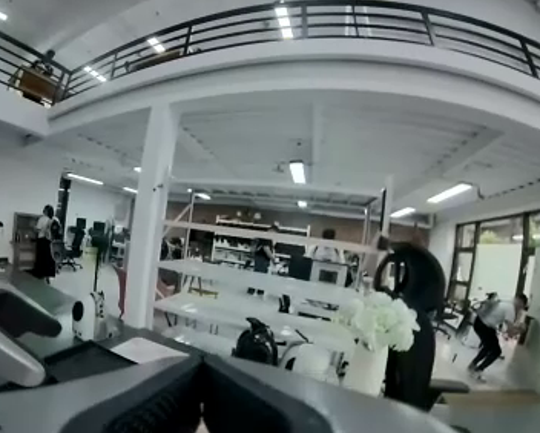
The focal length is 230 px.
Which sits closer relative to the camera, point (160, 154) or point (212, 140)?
point (160, 154)

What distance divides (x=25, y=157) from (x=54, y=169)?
2.338 feet

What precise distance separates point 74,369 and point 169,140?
228.3 centimetres

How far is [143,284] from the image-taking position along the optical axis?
1949 mm

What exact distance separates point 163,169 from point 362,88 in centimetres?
192.1

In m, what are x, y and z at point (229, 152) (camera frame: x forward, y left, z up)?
(4.063, 0.694, 1.151)

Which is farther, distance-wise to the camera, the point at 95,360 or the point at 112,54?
the point at 112,54

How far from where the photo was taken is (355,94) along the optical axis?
1850 millimetres

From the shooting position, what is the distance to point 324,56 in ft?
5.904

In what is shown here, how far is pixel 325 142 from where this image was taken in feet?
10.875

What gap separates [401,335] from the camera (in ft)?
1.100

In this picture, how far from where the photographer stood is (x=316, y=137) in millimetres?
2847

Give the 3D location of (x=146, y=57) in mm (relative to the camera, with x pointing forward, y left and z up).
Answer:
(2606, 1565, 2283)

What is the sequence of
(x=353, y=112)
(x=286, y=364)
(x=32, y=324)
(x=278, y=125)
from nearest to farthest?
1. (x=32, y=324)
2. (x=286, y=364)
3. (x=353, y=112)
4. (x=278, y=125)

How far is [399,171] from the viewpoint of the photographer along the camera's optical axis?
3.947m

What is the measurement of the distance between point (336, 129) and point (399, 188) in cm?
250.5

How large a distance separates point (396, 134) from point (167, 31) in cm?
318.0

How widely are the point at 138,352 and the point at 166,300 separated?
6.423 ft

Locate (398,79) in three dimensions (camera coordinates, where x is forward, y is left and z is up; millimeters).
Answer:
(1739, -1078, 1106)

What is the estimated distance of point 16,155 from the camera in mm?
2668

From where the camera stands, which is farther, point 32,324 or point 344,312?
point 344,312

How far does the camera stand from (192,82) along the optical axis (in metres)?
2.053

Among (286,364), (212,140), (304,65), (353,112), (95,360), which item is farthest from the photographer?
(212,140)
